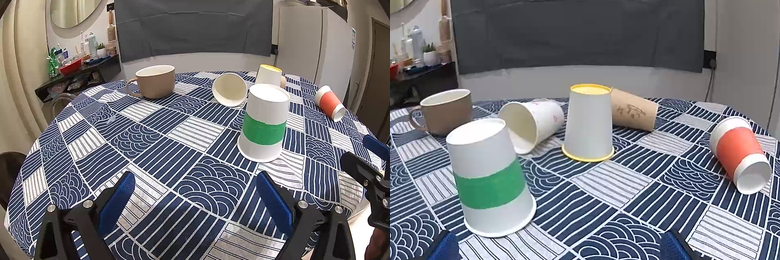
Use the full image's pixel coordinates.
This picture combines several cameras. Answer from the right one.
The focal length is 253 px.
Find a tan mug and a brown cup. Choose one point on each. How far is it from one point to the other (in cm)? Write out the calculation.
Tan mug: pixel (446, 110), depth ≈ 40.5 cm
Brown cup: pixel (634, 113), depth ≈ 39.9 cm
Difference in the image plane ≈ 32.2 cm
Depth difference = 40.5 − 39.9 = 0.6 cm
Straight-line distance = √(difference in the image plane² + depth difference²) = √(32.2² + 0.6²) = 32.2 cm
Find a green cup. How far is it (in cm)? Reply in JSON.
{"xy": [490, 182], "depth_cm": 20.2}
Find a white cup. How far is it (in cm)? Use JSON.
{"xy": [530, 124], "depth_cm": 35.5}
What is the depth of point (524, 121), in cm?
35.8
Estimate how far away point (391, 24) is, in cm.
98.8
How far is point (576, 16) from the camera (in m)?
0.95
